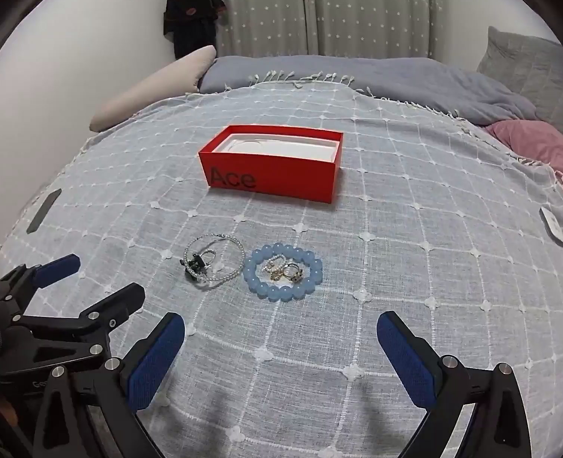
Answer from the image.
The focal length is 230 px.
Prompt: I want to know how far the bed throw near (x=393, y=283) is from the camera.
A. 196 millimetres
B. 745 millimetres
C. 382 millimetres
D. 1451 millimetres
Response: A. 196 millimetres

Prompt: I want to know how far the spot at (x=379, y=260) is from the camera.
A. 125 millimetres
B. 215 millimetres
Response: B. 215 millimetres

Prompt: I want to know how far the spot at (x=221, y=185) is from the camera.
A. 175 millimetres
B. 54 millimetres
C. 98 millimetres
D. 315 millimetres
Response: D. 315 millimetres

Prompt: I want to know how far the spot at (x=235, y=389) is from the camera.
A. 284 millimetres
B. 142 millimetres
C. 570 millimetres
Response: B. 142 millimetres

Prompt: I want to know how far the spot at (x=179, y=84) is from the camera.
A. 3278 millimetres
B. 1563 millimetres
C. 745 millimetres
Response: C. 745 millimetres

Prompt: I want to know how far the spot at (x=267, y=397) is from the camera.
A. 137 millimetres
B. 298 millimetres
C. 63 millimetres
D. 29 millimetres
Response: A. 137 millimetres

